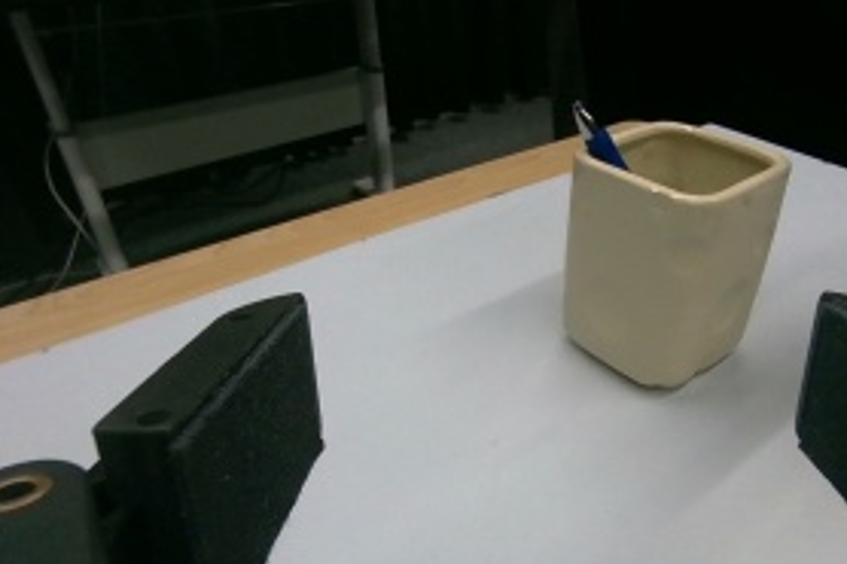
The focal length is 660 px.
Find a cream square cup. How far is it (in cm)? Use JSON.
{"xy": [674, 217], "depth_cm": 27.8}
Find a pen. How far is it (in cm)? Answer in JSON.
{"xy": [601, 147], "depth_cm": 31.8}
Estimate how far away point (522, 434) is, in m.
0.318
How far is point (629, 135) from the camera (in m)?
0.337
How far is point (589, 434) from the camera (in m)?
0.318
